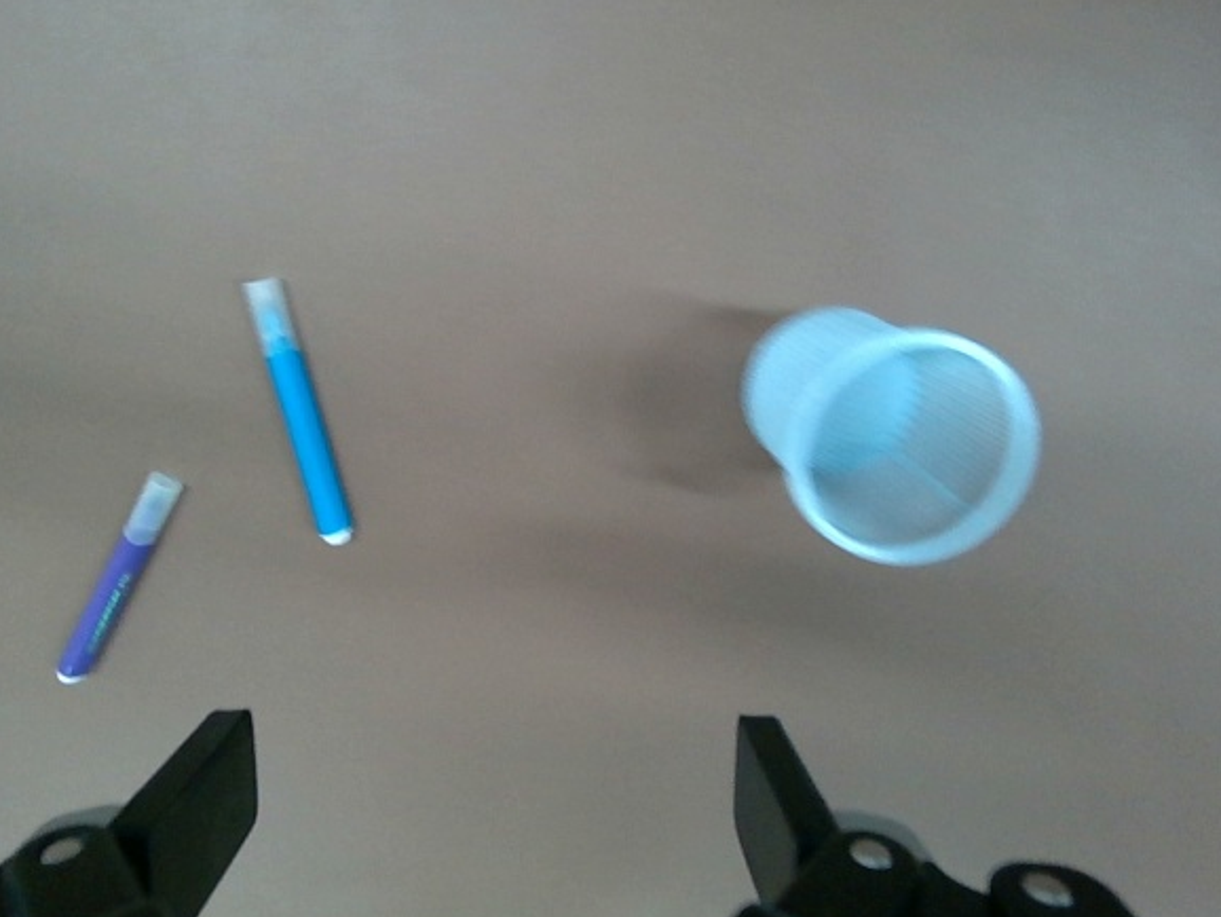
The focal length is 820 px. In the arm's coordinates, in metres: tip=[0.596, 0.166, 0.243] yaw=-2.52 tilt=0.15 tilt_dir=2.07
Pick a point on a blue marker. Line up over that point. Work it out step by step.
Blue marker: at (307, 429)
Going straight down, the gripper lands at: (539, 430)
Error right in the image ≈ -0.112 m
Error up in the image ≈ 0.004 m
Image right, in the arm's axes = (cos(yaw), sin(yaw)) = (cos(-2.52), sin(-2.52)) = (-0.813, -0.582)
Image up, in the arm's axes = (-sin(yaw), cos(yaw)) = (0.582, -0.813)
Move = error right × image right + error up × image up = -0.112 × (-0.813, -0.582) + 0.004 × (0.582, -0.813) = (0.093, 0.062) m
Target = tip + move = (0.596, 0.166) + (0.093, 0.062) = (0.689, 0.228) m
Distance to move = √(0.093² + 0.062²) = 0.112 m
Lined up to begin with (within 0.02 m)? 0.112 ≥ 0.02, so no
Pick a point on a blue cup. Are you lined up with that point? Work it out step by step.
Blue cup: at (903, 434)
Going straight down, the gripper lands at: (539, 430)
Error right in the image ≈ 0.177 m
Error up in the image ≈ -0.002 m
Image right, in the arm's axes = (cos(yaw), sin(yaw)) = (cos(-2.52), sin(-2.52)) = (-0.813, -0.582)
Image up, in the arm's axes = (-sin(yaw), cos(yaw)) = (0.582, -0.813)
Move = error right × image right + error up × image up = 0.177 × (-0.813, -0.582) + (-0.002) × (0.582, -0.813) = (-0.145, -0.101) m
Target = tip + move = (0.596, 0.166) + (-0.145, -0.101) = (0.451, 0.065) m
Distance to move = √((-0.145)² + (-0.101)²) = 0.177 m
Lined up (within 0.02 m)? 0.177 ≥ 0.02, so no
